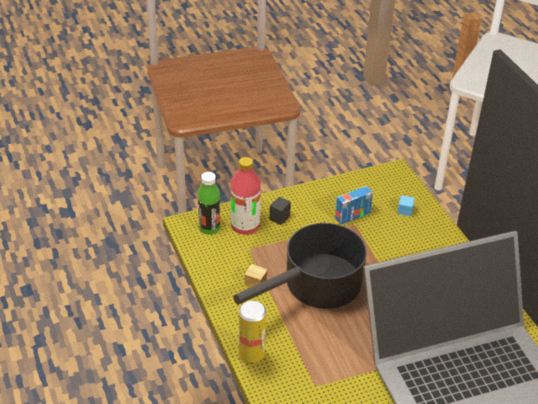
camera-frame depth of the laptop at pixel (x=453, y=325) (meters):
1.94
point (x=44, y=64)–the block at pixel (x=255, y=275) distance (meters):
2.34
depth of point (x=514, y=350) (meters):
1.94
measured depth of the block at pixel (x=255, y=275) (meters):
2.06
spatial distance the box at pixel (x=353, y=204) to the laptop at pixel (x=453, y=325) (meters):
0.40
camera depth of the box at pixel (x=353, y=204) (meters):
2.21
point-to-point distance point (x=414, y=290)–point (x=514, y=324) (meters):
0.25
